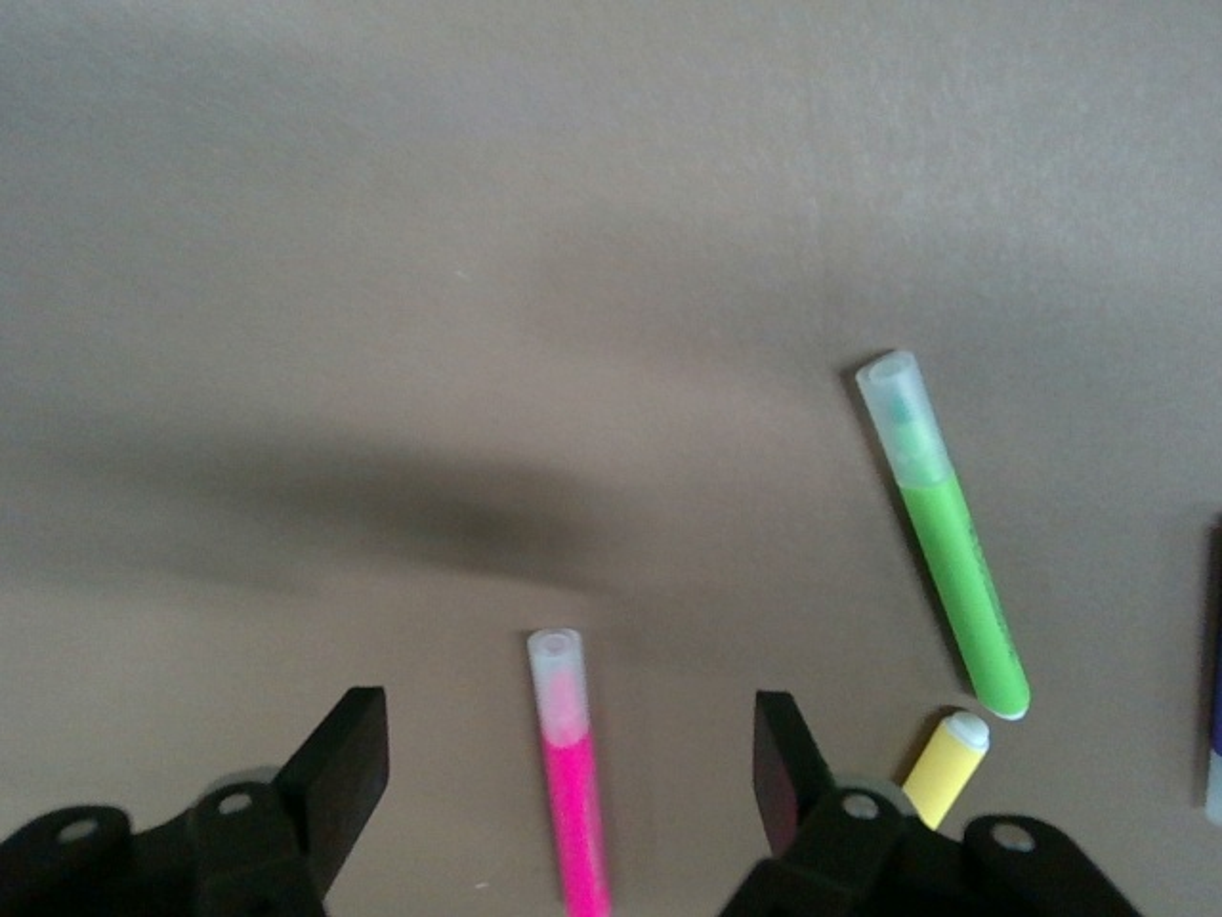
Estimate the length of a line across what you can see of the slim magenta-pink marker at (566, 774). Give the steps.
Physical size: about 1.8 cm
Opposite edges: (544, 777), (597, 770)
Size in the image = sqrt((597 - 544)^2 + (777 - 770)^2) = 53 px
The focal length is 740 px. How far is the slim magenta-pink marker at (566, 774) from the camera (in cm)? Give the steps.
Depth = focal length * physical size / size in the image = 740 * 1.8 / 53 = 25.1 cm
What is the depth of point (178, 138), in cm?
16.7
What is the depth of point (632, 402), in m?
0.199
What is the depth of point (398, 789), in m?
0.253
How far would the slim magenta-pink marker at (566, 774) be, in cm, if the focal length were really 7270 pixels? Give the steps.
Depth = focal length * physical size / size in the image = 7270 * 1.8 / 53 = 246.9 cm
